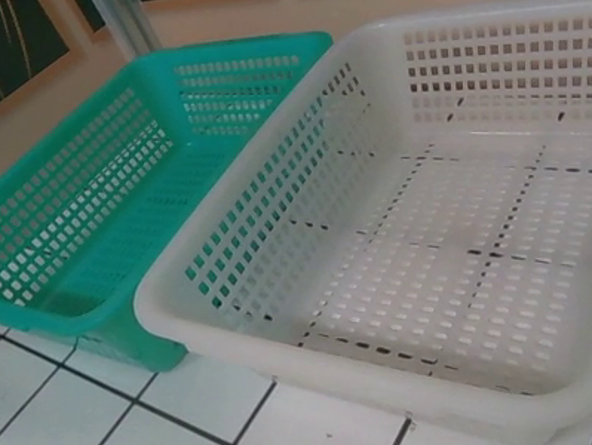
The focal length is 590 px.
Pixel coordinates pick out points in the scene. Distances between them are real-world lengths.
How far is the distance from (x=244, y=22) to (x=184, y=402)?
49.0 cm

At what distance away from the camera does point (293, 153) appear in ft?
1.475

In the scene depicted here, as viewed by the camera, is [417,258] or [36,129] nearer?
[417,258]

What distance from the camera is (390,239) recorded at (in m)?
0.455

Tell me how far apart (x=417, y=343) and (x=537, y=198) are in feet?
0.500

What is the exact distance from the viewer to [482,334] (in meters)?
0.359

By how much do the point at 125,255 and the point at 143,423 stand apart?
0.200 m

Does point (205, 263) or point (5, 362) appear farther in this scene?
point (5, 362)

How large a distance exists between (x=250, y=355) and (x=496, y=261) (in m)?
0.204

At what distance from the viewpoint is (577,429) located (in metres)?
0.299

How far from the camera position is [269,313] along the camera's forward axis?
16.37 inches

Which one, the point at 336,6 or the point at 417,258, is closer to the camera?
the point at 417,258

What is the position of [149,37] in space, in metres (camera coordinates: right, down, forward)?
(-0.202, -0.253, 0.838)

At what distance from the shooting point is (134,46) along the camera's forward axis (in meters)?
0.837

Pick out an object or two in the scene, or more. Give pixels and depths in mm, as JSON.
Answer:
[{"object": "white basket", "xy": [465, 211], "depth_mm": 449}]

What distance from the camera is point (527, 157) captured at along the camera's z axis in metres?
0.469

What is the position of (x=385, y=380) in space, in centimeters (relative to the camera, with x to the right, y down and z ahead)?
(3.8, 6.7, 24.1)

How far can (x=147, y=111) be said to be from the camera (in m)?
0.666
